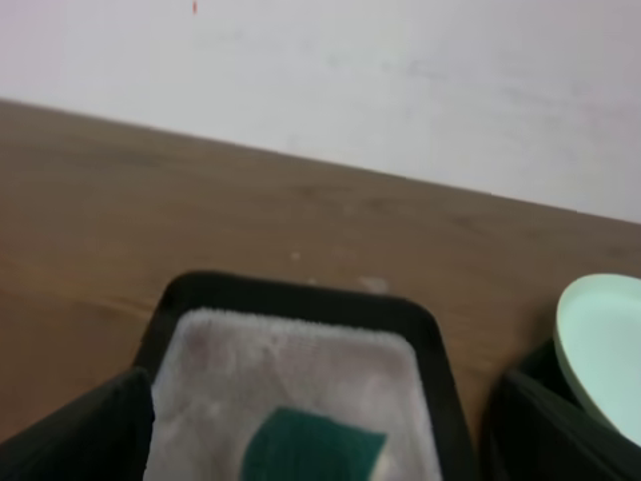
Operator: Is the point at (373, 397) more distant from the camera than 20 centimetres? (Y/N)
Robot: Y
Operator: the point at (140, 253) vs the point at (549, 279), which is further away
Reply in plain English.
Robot: The point at (549, 279).
Operator: Tell me if the point at (27, 159) is nearer to the camera than 19 centimetres. (Y/N)
Robot: N
Operator: Please tell me the depth of the point at (122, 345) as seen from the camera. Reply in plain English.
Robot: 29.2 centimetres or so.
Operator: I'd like to know which is nearer the camera: the point at (374, 36) or the point at (148, 404). Reply in plain English.
Robot: It looks like the point at (148, 404) is nearer.
Operator: What is the direct line distance between the point at (122, 345) and the point at (148, 404)? Reply in plain English.
Robot: I'd say 22.0 centimetres.
Operator: Q: distance between the point at (27, 159) and the point at (140, 253)? Reply in plain English.
Robot: Close to 21.6 centimetres.
